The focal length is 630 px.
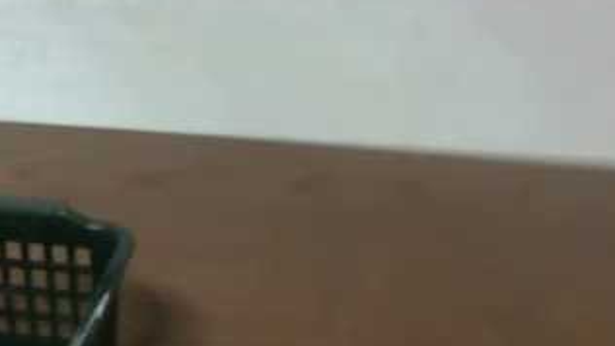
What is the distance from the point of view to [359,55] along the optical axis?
1.899ft

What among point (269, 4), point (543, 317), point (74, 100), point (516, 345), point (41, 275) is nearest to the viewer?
point (41, 275)

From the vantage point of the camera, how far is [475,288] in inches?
17.00

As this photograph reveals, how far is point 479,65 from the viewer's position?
23.05 inches

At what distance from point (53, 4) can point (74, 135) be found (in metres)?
0.12

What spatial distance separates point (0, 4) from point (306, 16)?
27.6 cm

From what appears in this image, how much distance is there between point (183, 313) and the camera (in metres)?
0.38

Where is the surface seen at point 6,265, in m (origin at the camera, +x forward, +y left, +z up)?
(0.301, 0.152, -0.046)

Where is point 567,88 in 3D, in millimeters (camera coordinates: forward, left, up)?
(596, -226, 73)

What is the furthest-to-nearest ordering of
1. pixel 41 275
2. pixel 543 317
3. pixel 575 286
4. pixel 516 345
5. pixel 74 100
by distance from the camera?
pixel 74 100, pixel 575 286, pixel 543 317, pixel 516 345, pixel 41 275

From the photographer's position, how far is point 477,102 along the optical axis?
602 millimetres

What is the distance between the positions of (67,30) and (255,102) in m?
0.18

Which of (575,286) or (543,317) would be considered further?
(575,286)

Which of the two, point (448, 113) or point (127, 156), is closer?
point (127, 156)

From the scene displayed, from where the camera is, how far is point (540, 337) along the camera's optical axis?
15.43 inches

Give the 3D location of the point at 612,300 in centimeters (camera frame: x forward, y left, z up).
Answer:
(43.4, -19.8, -8.5)

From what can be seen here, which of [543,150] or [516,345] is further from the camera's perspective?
[543,150]

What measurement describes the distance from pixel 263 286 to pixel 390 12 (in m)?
0.28

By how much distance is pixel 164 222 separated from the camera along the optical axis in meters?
0.47

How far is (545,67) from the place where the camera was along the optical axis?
1.929ft

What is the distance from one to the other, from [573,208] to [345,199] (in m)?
0.19

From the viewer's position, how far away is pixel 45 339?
319 mm

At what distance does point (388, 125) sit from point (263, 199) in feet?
0.52
